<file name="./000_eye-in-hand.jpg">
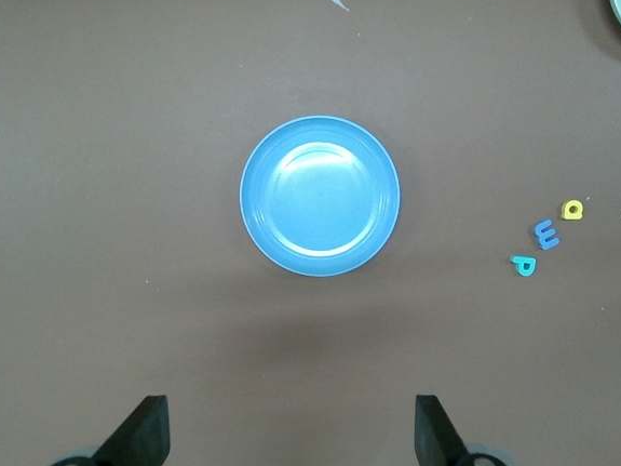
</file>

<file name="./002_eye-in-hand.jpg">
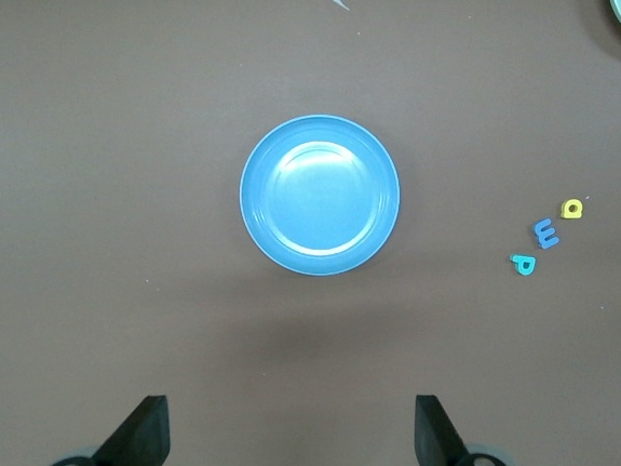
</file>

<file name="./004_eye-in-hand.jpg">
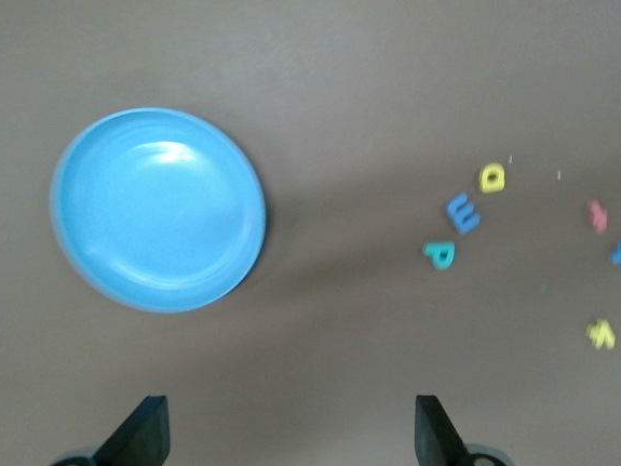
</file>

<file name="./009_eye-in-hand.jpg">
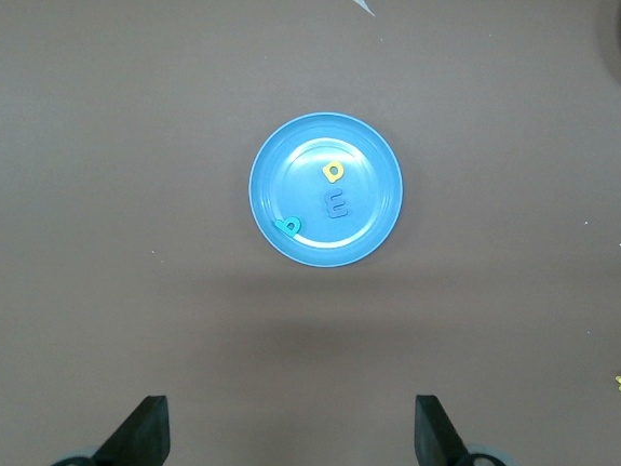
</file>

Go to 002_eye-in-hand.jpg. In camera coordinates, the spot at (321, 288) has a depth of 0.56 meters.
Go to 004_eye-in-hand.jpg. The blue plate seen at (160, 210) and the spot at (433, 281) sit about 0.30 meters from each other.
